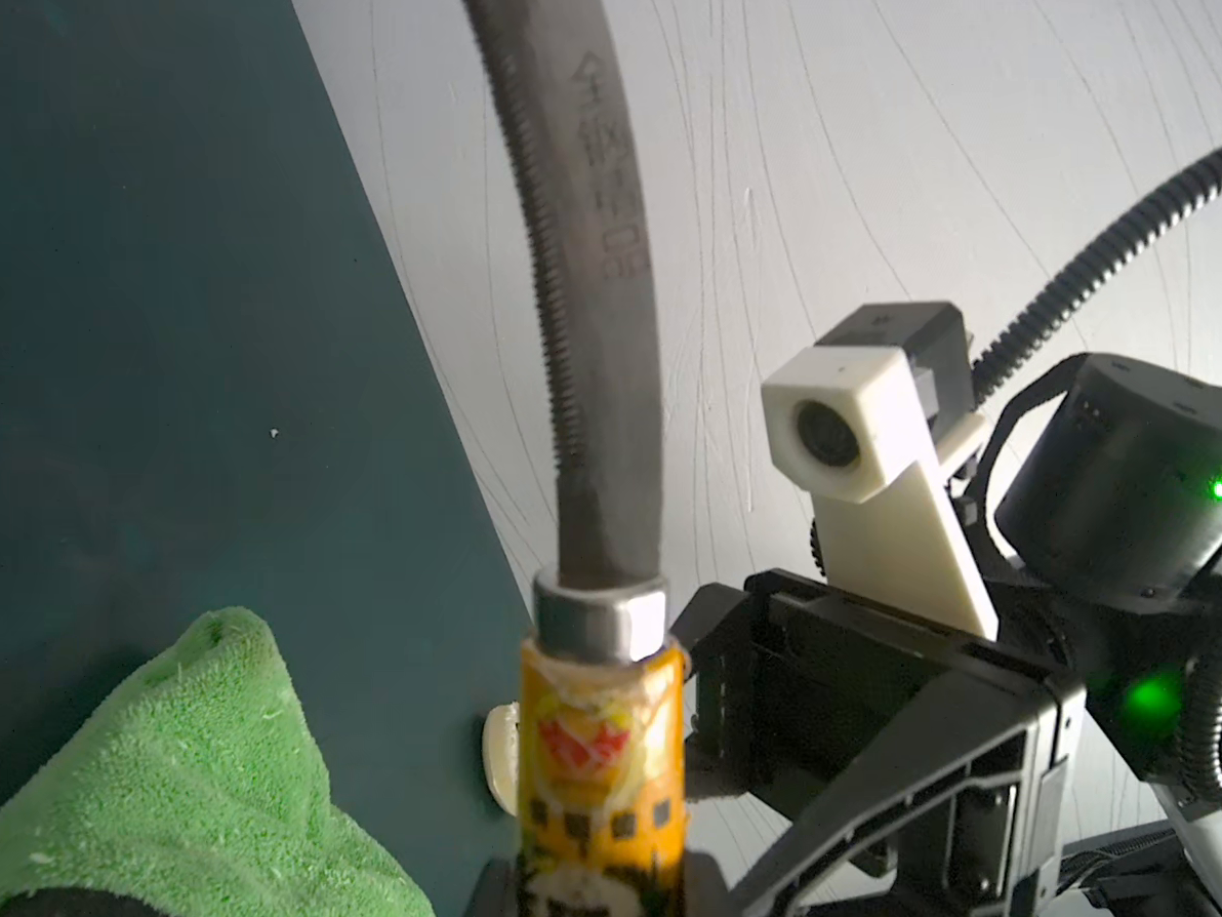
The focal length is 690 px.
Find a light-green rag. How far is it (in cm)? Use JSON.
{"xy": [174, 815], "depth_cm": 17.7}
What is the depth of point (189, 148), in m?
0.347
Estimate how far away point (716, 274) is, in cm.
59.9
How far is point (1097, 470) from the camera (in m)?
0.203
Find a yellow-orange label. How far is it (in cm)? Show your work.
Position in the image: (598, 717)
Opposite edges: (520, 895), (677, 896)
Size in pixels = √((677 - 520)² + (896 - 895)²) = 157 px
True size ≈ 1.6 cm
Depth = focal length × true size / size in pixels = 690 × 1.6 / 157 = 7.0 cm
